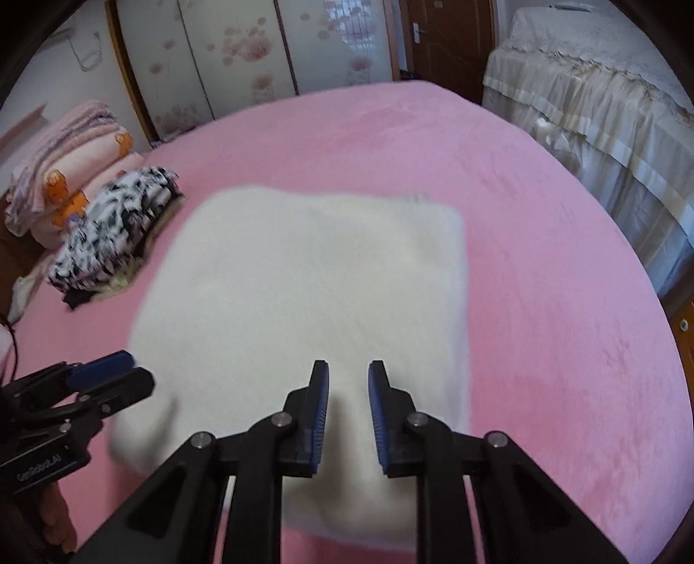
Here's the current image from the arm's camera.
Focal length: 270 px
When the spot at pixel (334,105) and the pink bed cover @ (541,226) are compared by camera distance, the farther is the spot at pixel (334,105).
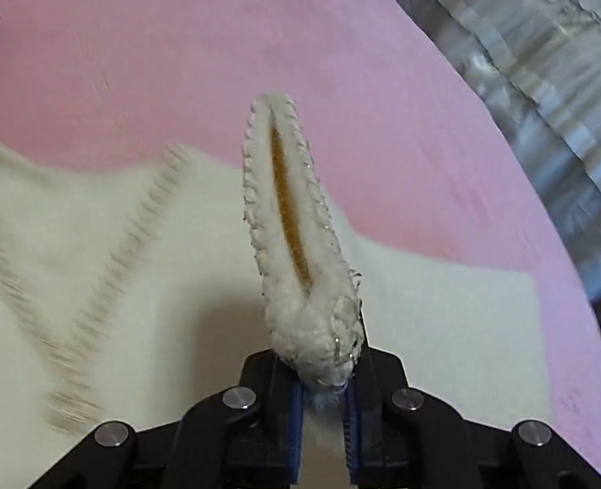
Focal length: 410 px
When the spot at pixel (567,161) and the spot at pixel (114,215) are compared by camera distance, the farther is the spot at pixel (567,161).
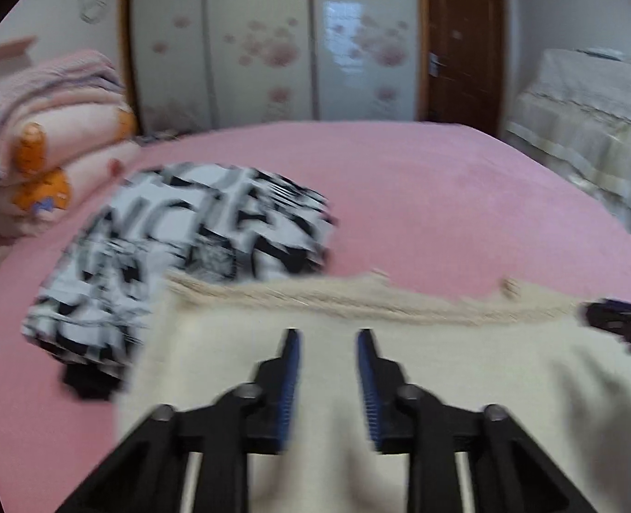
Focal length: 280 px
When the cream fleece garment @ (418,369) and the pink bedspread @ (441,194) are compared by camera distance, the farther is the pink bedspread.
